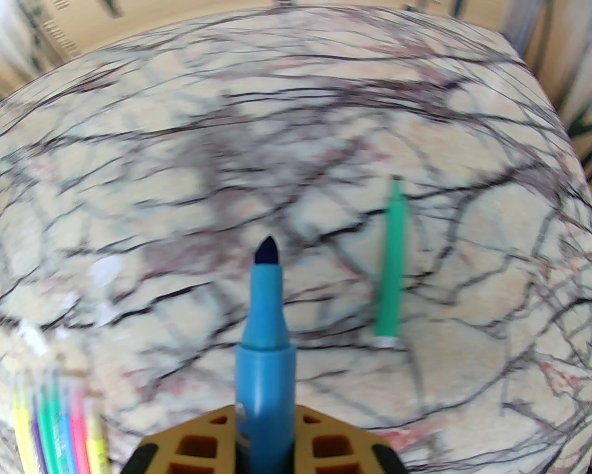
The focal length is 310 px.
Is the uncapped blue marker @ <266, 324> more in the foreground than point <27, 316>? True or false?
True.
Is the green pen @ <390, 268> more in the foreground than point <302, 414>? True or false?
False.
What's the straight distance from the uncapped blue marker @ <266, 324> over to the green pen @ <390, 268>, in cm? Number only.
14.6
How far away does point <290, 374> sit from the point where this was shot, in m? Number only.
0.062
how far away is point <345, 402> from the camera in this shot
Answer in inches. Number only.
6.9
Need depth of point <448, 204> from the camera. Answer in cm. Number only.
20.9
